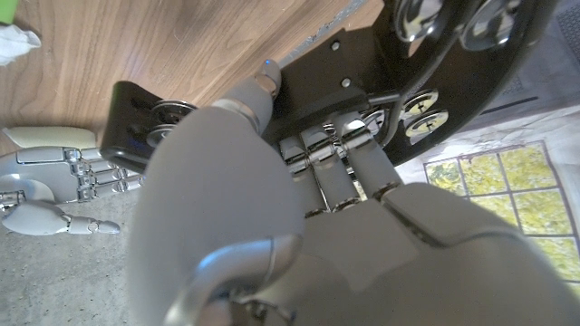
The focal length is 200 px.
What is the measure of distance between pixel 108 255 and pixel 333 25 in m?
0.932

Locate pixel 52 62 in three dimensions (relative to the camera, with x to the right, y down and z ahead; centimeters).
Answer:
(-28.0, -11.7, 24.2)

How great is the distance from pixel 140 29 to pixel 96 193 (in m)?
0.286

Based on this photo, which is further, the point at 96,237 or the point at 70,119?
the point at 96,237

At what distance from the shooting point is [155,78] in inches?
12.25

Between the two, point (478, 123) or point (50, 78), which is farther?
point (478, 123)

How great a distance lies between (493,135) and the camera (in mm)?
355

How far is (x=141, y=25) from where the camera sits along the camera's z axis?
0.748ft

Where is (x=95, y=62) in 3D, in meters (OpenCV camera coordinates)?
(-0.242, -0.125, 0.257)

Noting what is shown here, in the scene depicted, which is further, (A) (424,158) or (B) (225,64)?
(A) (424,158)

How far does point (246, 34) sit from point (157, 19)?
106 millimetres

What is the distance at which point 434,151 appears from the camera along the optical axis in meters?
0.400

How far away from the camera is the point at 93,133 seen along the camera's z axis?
0.395 metres

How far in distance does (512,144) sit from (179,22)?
20.97 inches

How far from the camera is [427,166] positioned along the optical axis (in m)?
0.407

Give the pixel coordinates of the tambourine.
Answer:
[381,62]

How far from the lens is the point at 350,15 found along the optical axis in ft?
0.963

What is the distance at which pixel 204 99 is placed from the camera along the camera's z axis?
400mm
